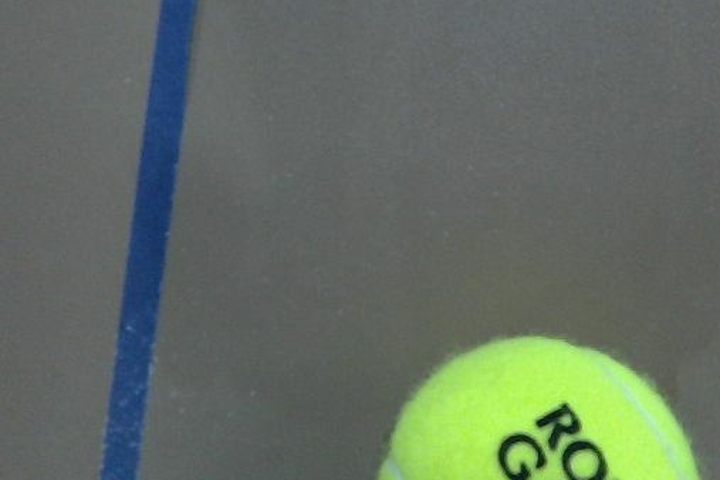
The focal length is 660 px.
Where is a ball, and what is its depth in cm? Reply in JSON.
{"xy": [528, 423], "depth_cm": 12.1}
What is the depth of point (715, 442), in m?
0.18
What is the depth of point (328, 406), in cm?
17.6
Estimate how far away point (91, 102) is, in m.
0.17
